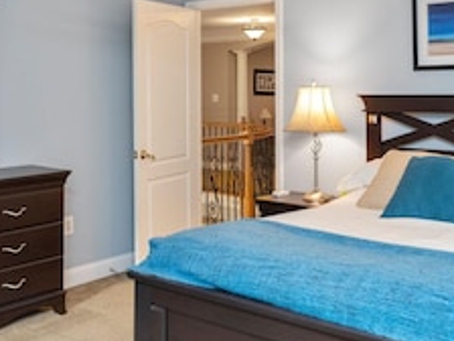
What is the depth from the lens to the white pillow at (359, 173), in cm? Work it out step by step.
Edge pixels: (337, 192), (382, 160)
Actual size across the line of sight ~ 34.4 cm
Apparent size = sqrt((382 - 337)**2 + (192 - 160)**2) = 55 px
Focal length ~ 680 px
Distance = focal length * actual size / apparent size = 680 * 34.4 / 55 = 425.3 cm
